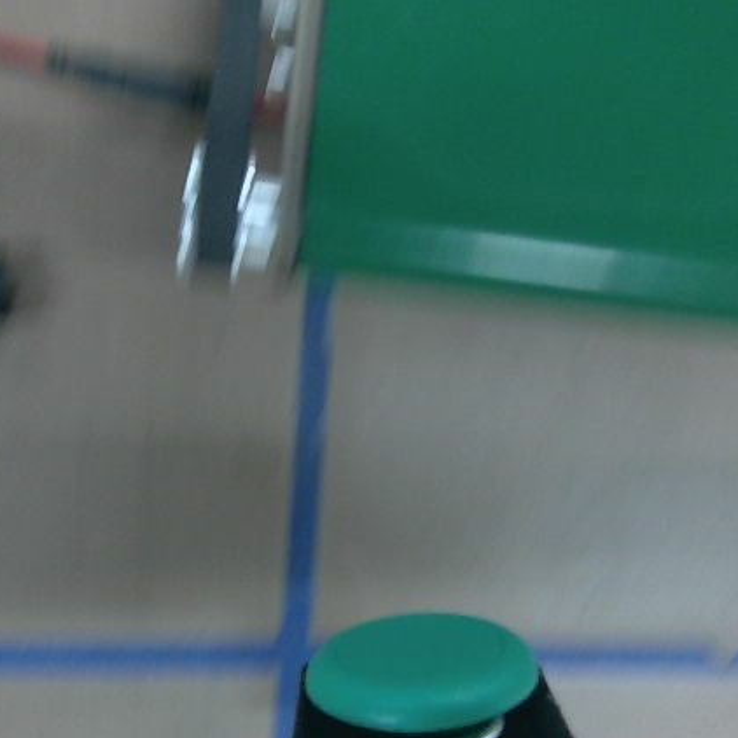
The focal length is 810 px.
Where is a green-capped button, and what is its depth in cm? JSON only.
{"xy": [408, 674], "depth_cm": 13.6}
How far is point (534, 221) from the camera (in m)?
0.22
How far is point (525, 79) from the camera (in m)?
0.21
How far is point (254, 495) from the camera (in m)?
0.28
